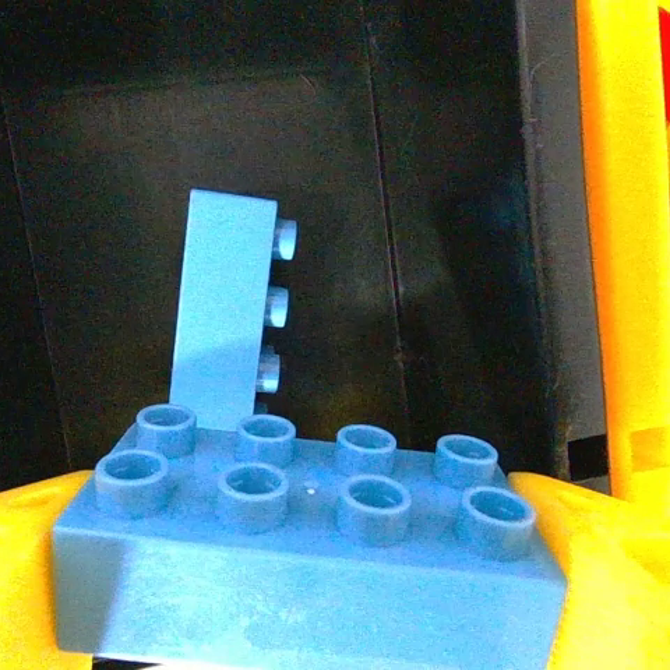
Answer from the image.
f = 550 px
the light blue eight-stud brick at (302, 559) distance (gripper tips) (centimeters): 2.6
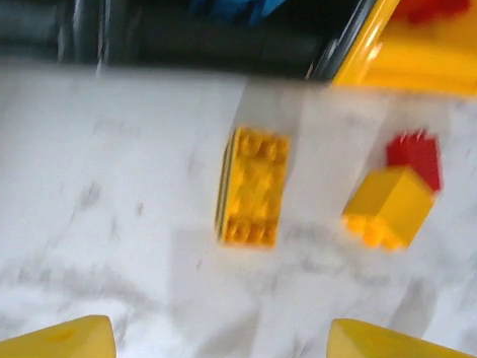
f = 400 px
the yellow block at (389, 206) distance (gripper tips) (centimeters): 17.2
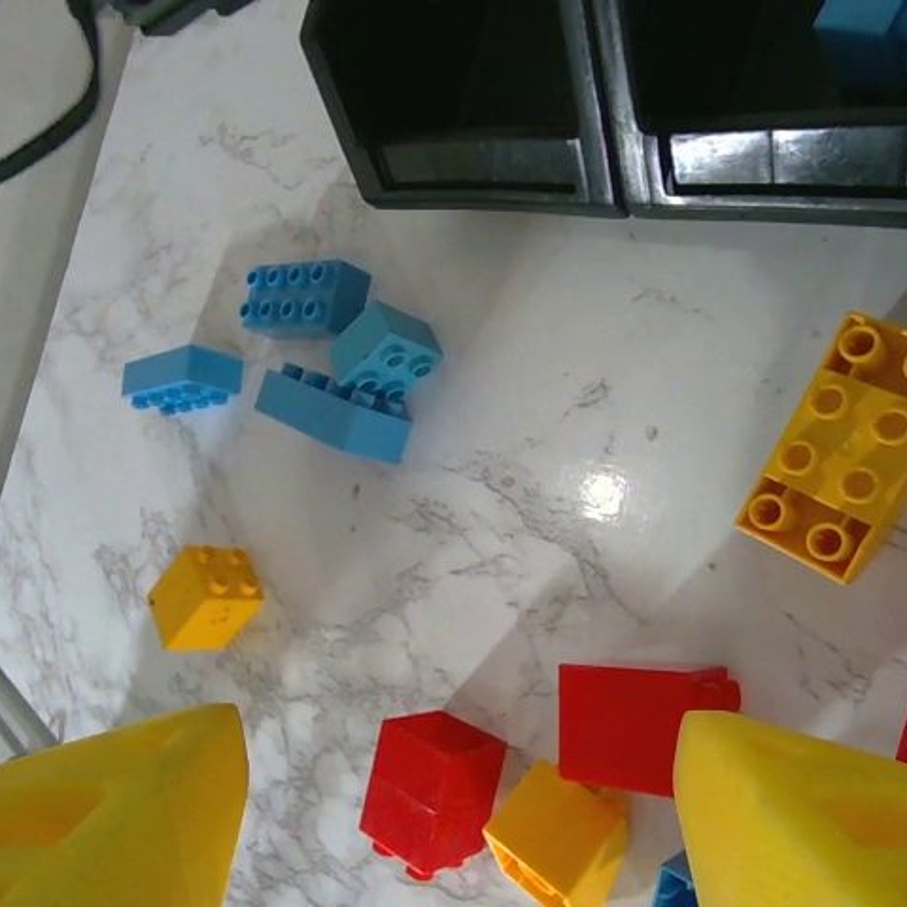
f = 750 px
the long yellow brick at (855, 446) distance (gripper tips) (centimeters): 14.1
